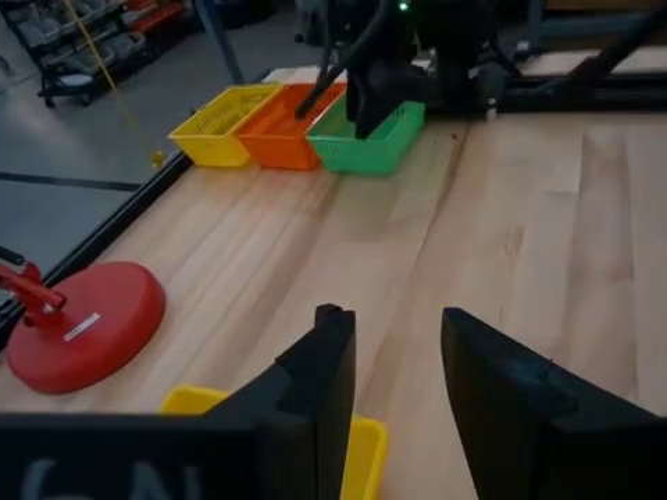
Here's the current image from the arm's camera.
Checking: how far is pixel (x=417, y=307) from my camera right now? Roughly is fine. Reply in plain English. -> Approximately 41 centimetres.
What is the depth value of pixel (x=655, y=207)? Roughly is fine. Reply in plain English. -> Around 43 centimetres.
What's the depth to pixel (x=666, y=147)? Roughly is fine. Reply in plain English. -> Maybe 50 centimetres.
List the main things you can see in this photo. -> Plastic baskets, wooden tabletop, red round-based object, black robot parts, shelving rack
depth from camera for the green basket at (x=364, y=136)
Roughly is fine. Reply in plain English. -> I'd estimate 48 centimetres.
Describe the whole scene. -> A light wooden tabletop is seen from between two black gripper fingers, with yellow, orange and green plastic baskets in a row near the far edge and another yellow one partly hidden close to the camera. A red object with a round base sits at the left edge, and black robotic equipment stands at the far side of the table. Beyond the table are a grey floor and a rack of shelves.
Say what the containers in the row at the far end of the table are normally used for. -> They are normally used for holding and sorting small items.
